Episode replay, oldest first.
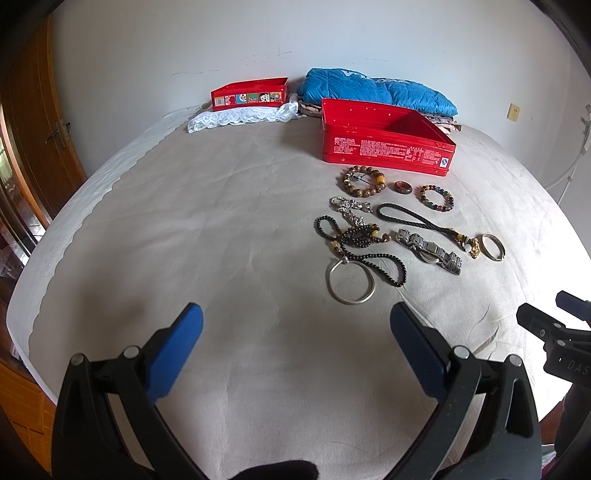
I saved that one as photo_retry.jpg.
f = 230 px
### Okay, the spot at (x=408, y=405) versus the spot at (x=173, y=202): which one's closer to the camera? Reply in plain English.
The spot at (x=408, y=405), I think.

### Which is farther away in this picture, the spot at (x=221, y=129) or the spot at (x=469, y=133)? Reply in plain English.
The spot at (x=469, y=133) lies farther out.

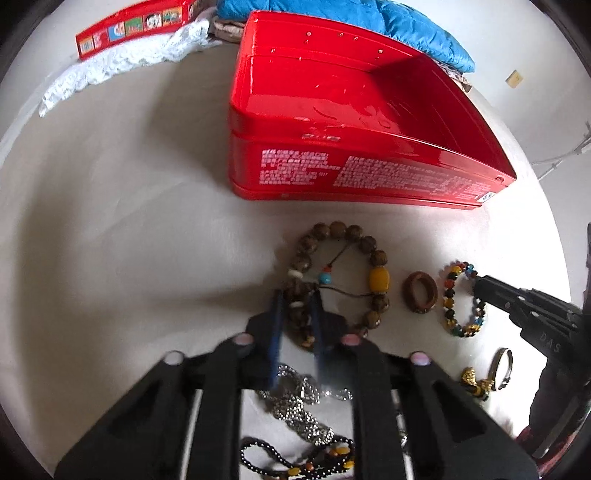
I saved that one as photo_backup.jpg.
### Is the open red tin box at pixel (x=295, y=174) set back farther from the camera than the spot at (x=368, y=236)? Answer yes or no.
No

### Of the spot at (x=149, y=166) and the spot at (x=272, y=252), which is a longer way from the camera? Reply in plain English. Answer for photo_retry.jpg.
The more distant is the spot at (x=149, y=166).

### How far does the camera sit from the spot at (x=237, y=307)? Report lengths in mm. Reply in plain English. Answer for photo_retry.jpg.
Approximately 195 millimeters.

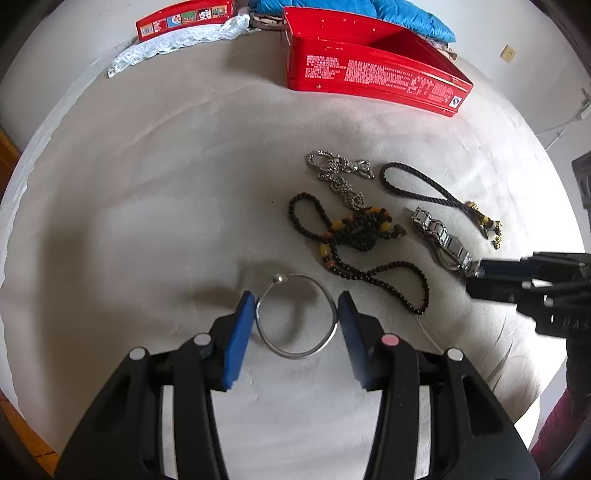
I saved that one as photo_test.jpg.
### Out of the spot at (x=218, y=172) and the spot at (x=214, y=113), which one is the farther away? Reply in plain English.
I'd go with the spot at (x=214, y=113).

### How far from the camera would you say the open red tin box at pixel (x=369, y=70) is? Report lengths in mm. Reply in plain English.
Around 186 millimeters.

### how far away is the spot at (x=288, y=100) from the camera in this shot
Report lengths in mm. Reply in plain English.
The camera is 203 millimeters from the spot at (x=288, y=100).

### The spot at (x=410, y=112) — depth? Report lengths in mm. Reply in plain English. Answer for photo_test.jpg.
About 221 millimeters from the camera.

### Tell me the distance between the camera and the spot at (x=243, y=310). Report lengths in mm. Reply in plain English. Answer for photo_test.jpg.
Maybe 100 millimeters.

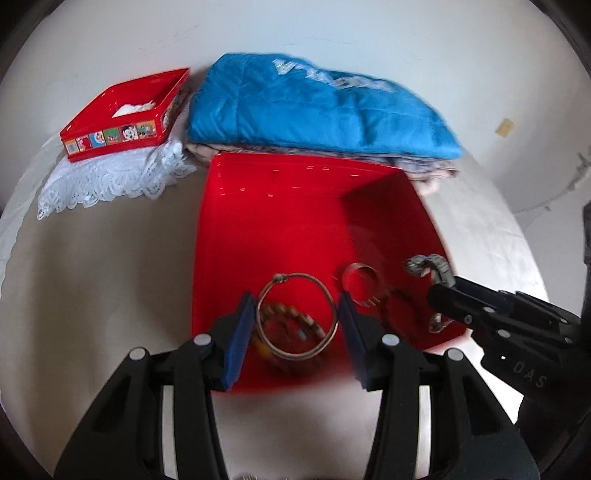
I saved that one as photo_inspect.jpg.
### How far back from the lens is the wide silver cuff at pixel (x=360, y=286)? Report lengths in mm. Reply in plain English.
250 millimeters.

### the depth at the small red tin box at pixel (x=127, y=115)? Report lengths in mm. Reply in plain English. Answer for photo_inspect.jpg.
It's roughly 229 millimeters from the lens.

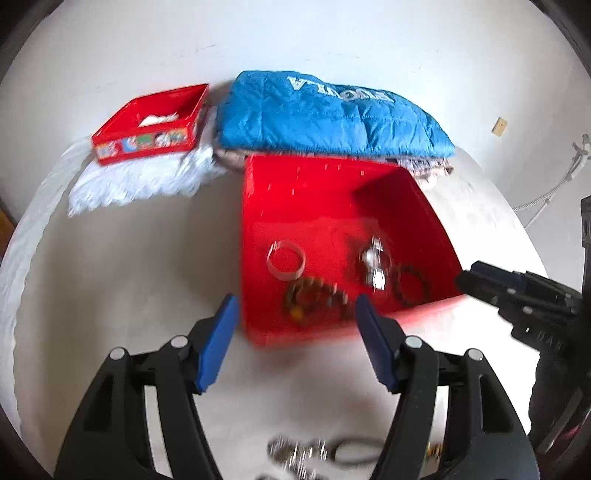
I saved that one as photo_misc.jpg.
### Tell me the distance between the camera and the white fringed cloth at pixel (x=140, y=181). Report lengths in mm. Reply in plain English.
That's 298 millimeters.

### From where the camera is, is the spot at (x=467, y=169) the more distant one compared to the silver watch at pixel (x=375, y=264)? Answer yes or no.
Yes

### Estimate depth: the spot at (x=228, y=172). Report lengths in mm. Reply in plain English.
The depth is 363 millimeters.

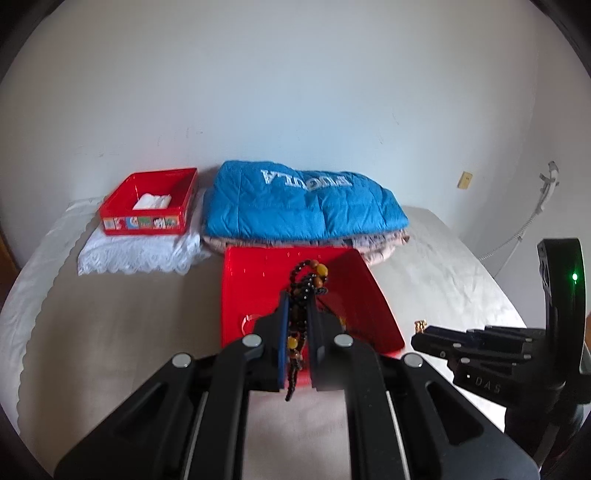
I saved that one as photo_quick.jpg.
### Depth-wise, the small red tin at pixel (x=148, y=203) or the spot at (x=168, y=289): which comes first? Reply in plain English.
That would be the spot at (x=168, y=289).

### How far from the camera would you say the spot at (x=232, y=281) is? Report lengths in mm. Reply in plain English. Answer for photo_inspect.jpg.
Somewhere near 225 millimeters.

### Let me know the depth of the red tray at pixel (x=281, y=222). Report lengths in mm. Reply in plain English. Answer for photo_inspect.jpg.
Depth: 277 millimeters.

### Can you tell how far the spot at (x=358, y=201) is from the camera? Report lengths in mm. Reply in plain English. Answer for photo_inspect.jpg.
It's roughly 318 millimeters from the lens.

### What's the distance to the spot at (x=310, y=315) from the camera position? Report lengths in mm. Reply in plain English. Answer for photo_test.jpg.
It's about 133 millimeters away.

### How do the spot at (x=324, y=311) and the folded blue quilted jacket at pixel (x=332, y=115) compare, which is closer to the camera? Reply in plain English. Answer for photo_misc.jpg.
The spot at (x=324, y=311) sits closer.

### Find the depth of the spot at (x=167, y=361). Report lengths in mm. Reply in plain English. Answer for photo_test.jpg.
Approximately 68 millimeters.

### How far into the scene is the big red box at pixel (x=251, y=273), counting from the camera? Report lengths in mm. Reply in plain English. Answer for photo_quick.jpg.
430 millimeters from the camera.

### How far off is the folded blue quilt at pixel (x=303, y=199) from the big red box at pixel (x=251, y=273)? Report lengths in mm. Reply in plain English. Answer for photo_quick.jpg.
Roughly 191 millimeters in a straight line.

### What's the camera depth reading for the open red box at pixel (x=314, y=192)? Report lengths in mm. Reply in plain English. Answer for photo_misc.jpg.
353 millimeters, roughly.

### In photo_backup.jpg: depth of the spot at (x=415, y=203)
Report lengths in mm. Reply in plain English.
Somewhere near 167 millimeters.

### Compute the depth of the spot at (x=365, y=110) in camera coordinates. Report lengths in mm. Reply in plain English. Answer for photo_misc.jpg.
Roughly 343 millimeters from the viewpoint.

